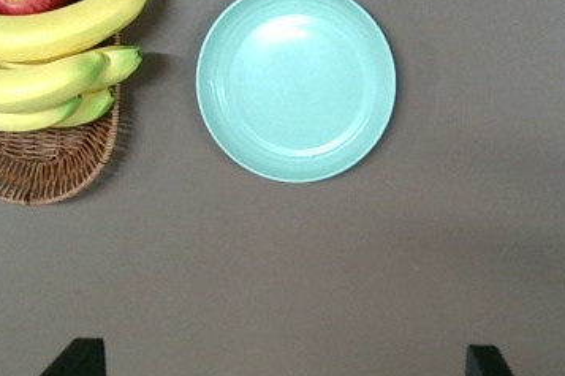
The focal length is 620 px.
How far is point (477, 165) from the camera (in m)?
0.635
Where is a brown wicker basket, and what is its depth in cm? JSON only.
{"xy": [27, 163], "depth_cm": 65.6}
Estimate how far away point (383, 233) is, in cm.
65.4
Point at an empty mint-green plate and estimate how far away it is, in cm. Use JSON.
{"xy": [296, 82], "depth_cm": 62.9}
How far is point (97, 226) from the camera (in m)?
0.675
